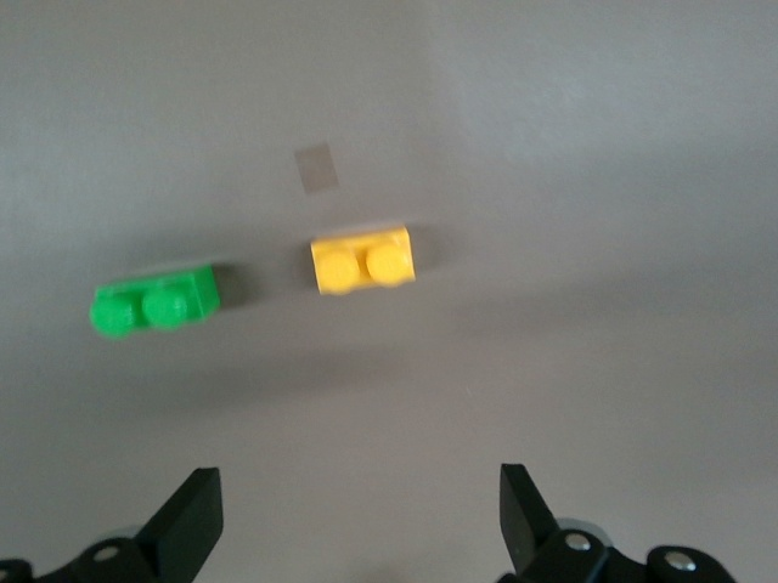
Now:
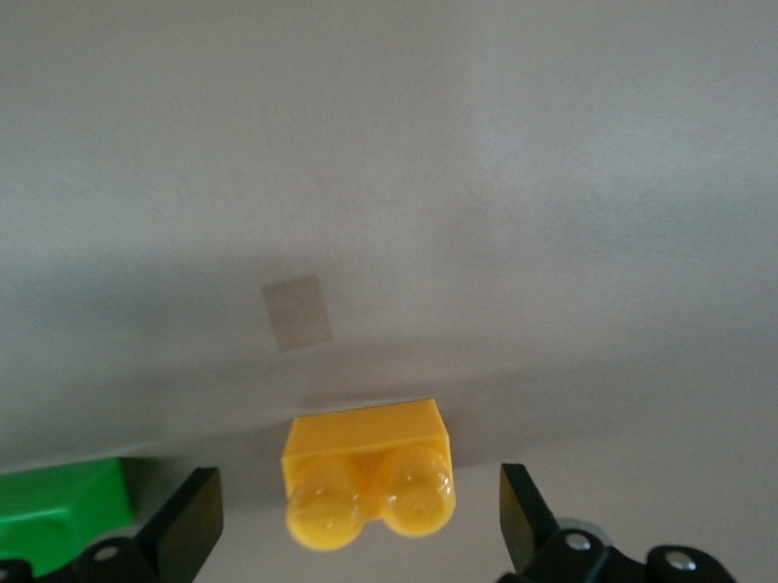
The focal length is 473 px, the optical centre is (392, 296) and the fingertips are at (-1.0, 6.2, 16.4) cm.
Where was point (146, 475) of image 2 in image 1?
[227, 277]
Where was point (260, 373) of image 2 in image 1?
[294, 208]
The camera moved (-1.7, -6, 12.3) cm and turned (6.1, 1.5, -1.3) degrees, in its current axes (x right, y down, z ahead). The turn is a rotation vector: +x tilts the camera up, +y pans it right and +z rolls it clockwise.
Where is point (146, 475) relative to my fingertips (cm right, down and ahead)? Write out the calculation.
Match in image 1: (227, 277)
Lens distortion: small
With the camera's turn undone = (227, 277) rotated by (-6.1, -1.5, 1.3) degrees = (213, 324)
Disparity in y = 324 - 475 = -151 px
Pixels from centre = 324 - 296 = 28 px
Depth = (focal length * move down - pixels from centre * move ahead) / disparity = (473 * (-6) - 28 * 12.3) / (-151) = (-2838 - 344.4) / (-151) = -3182.4 / (-151) = 21.1 cm
Right of the camera ≈ -11.1 cm
Down from the camera ≈ 8.1 cm
From the fingertips = (right, down, depth) - fingertips = (-11.1, 8.1, 21.1) - (-1.0, 6.2, 16.4) = (-10.1, 1.9, 4.7) cm
Would closing now pinch that exact spot? no
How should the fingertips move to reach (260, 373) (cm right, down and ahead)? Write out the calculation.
Match in image 1: (294, 208)
Lens distortion: small
With the camera's turn undone = (294, 208) rotated by (-6.1, -1.5, 1.3) degrees = (284, 257)
Disparity in y = 257 - 373 = -116 px
Pixels from centre = 257 - 296 = -39 px
Depth = (focal length * move down - pixels from centre * move ahead) / disparity = (473 * (-6) - (-39) * 12.3) / (-116) = (-2838 - (-479.7)) / (-116) = -2358.3 / (-116) = 20.3 cm
Right of the camera = (x - centre x) * depth / focal length = (260 - 392) * 20.3 / 473 = -5.7 cm
Down from the camera = (y - centre y) * depth / focal length = (373 - 296) * 20.3 / 473 = 3.3 cm
From the fingertips = (right, down, depth) - fingertips = (-5.7, 3.3, 20.3) - (-1.0, 6.2, 16.4) = (-4.7, -2.9, 3.9) cm
Would closing now pinch that exact spot? no
